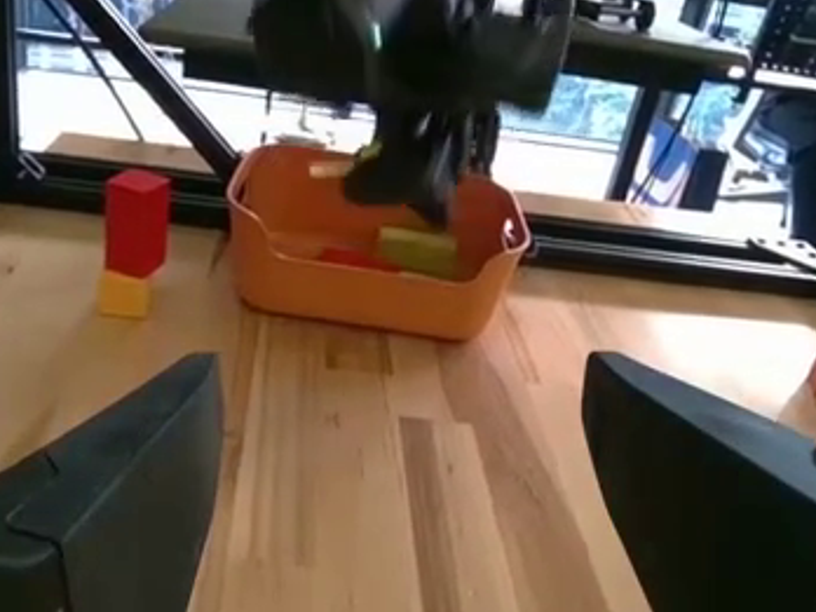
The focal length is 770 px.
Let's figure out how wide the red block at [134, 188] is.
approximately 37 mm
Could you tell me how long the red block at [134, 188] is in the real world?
approximately 69 mm
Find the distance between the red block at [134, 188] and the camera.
approximately 469 mm
